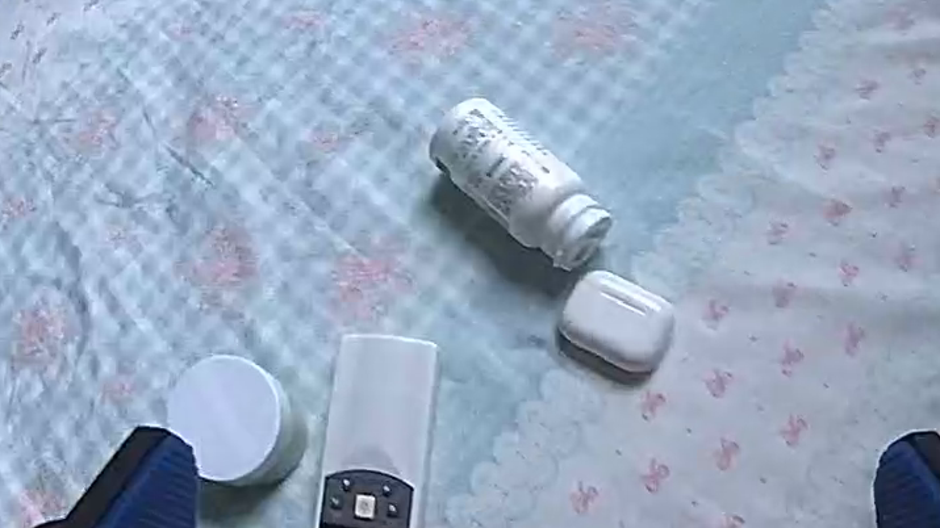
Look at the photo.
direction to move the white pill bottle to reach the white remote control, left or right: left
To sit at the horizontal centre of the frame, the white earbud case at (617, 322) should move left.
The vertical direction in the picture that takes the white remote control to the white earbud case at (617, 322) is up.
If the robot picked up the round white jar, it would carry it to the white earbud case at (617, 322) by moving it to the right in the frame.
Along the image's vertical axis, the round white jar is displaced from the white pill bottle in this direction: down.
